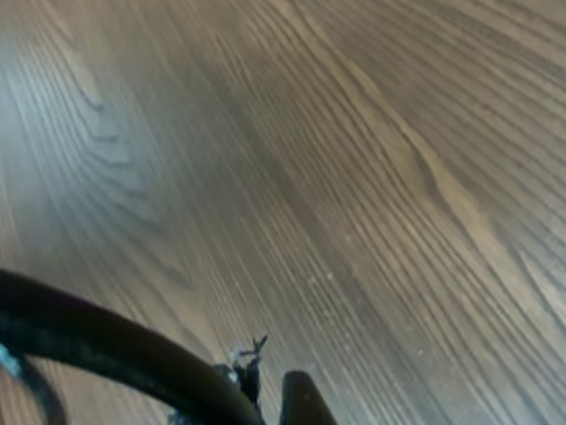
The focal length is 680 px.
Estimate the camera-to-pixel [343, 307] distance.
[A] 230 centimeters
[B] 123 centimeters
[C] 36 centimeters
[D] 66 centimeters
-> C
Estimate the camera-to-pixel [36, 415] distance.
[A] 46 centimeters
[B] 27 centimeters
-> A
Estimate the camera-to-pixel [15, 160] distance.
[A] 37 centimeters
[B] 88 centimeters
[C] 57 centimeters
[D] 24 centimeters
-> C
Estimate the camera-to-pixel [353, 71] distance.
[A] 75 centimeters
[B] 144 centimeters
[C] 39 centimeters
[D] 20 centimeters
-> C
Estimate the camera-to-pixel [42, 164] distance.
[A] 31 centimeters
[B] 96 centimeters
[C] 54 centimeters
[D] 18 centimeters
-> C
